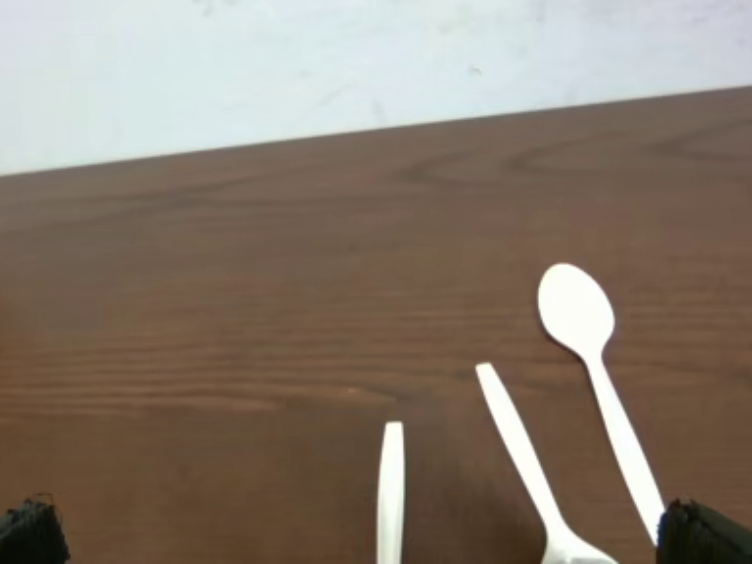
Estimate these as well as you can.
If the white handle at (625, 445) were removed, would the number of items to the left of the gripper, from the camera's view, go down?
no

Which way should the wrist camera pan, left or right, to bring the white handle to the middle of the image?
right

